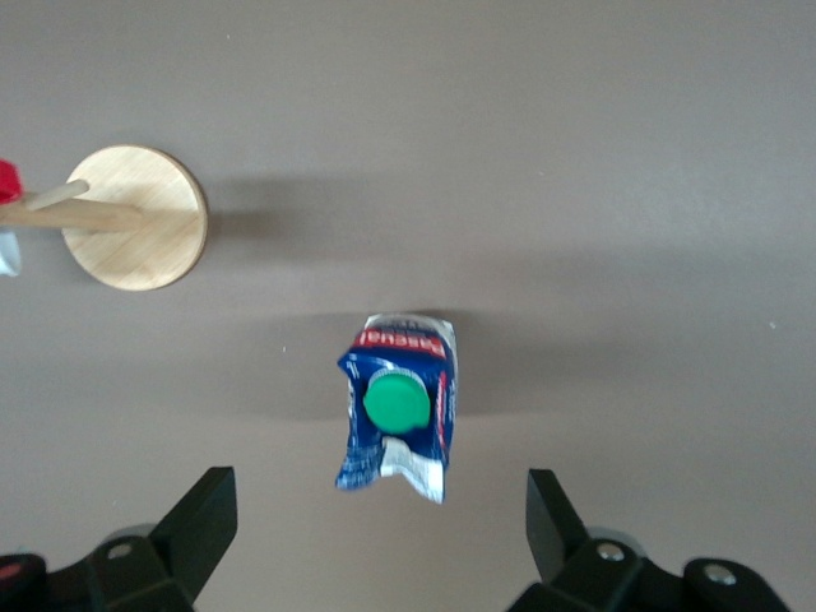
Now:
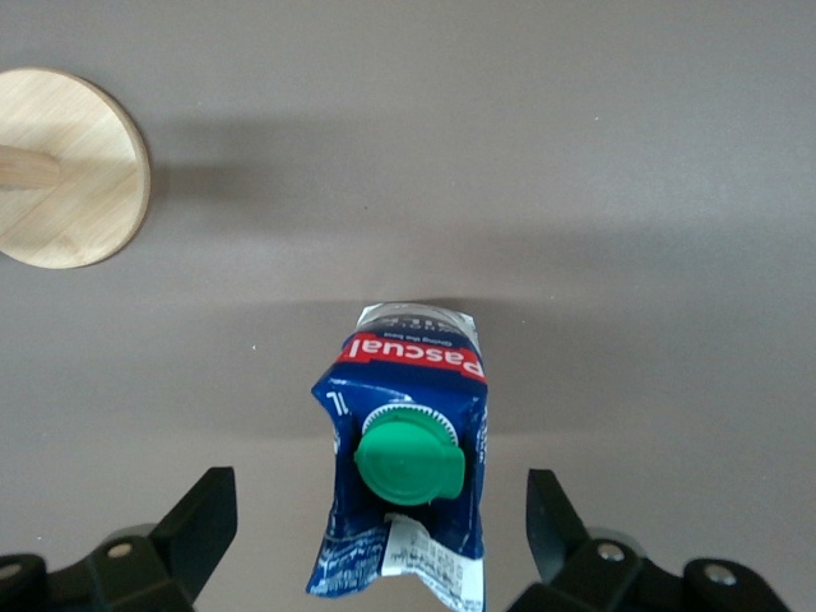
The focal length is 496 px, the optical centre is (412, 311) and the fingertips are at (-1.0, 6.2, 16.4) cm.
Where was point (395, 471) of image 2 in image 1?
[388, 410]
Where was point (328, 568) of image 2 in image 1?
[347, 469]
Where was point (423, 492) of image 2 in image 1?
[405, 422]
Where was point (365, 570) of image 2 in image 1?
[370, 472]
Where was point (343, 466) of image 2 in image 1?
[357, 409]
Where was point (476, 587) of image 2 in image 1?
[438, 479]
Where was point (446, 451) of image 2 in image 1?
[419, 398]
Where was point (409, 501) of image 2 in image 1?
[397, 428]
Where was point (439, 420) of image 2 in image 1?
[415, 380]
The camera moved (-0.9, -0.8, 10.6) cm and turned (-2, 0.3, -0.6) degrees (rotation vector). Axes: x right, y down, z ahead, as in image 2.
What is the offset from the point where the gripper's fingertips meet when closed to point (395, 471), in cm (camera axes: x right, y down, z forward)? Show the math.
Match in image 1: (388, 410)
Lens distortion: small
Corrected for the turn = (388, 410) rotated by (2, -0.3, 0.6) degrees = (385, 392)
Disparity in y = 392 − 471 = -79 px
Pixels from centre = 392 − 311 = 81 px
Depth = (focal length × move down − pixels from centre × move ahead) ÷ disparity = (496 × (-0.8) − 81 × 10.6) ÷ (-79) = (-396.8 − 858.6) ÷ (-79) = -1255.4 ÷ (-79) = 15.9 cm
Right of the camera = (x − centre x) × depth ÷ focal length = (395 − 412) × 15.9 ÷ 496 = -0.5 cm
Down from the camera = (y − centre y) × depth ÷ focal length = (471 − 311) × 15.9 ÷ 496 = 5.1 cm
From the fingertips = (right, down, depth) − fingertips = (-0.5, 5.1, 15.9) − (-1.0, 6.2, 16.4) = (0.5, -1.1, -0.5) cm
Between the fingers? maybe
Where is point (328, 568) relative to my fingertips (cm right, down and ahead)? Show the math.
Match in image 1: (347, 469)
Lens distortion: small
Corrected for the turn = (347, 469) rotated by (2, -0.3, 0.6) degrees = (343, 450)
Disparity in y = 450 − 568 = -118 px
Pixels from centre = 450 − 311 = 139 px
Depth = (focal length × move down − pixels from centre × move ahead) ÷ disparity = (496 × (-0.8) − 139 × 10.6) ÷ (-118) = (-396.8 − 1473.4) ÷ (-118) = -1870.2 ÷ (-118) = 15.8 cm
Right of the camera = (x − centre x) × depth ÷ focal length = (328 − 412) × 15.8 ÷ 496 = -2.7 cm
Down from the camera = (y − centre y) × depth ÷ focal length = (568 − 311) × 15.8 ÷ 496 = 8.2 cm
From the fingertips = (right, down, depth) − fingertips = (-2.7, 8.2, 15.8) − (-1.0, 6.2, 16.4) = (-1.7, 2.0, -0.6) cm
Between the fingers? no
